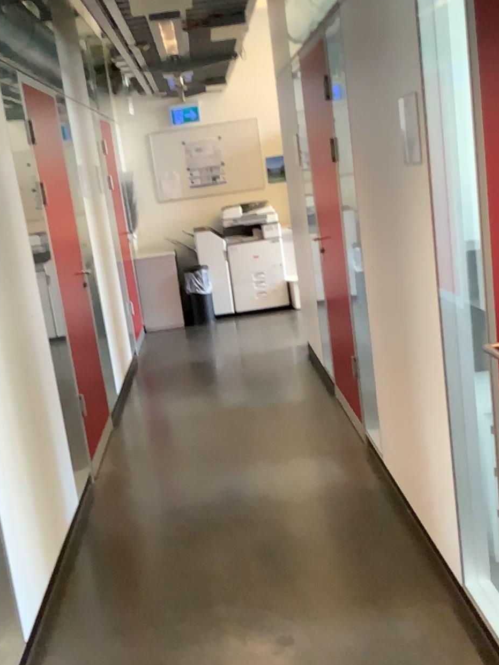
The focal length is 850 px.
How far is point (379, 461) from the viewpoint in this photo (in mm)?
4174

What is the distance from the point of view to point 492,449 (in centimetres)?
217

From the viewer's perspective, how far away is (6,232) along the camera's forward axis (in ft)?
11.0

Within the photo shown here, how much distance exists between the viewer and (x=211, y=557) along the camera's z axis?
138 inches

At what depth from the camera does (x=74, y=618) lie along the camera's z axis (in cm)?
313

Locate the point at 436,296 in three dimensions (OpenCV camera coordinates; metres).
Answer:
(0.59, -0.11, 2.75)

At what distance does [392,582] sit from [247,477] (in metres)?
1.35

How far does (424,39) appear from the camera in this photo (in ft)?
8.13

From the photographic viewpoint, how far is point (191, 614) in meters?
3.08

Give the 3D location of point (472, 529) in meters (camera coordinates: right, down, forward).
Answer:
(0.69, 0.61, 2.66)

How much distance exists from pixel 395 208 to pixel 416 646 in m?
1.50

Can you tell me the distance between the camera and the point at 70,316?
456cm

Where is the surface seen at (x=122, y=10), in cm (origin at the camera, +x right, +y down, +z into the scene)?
(-58, -147, 392)

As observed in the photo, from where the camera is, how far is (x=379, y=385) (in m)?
3.84
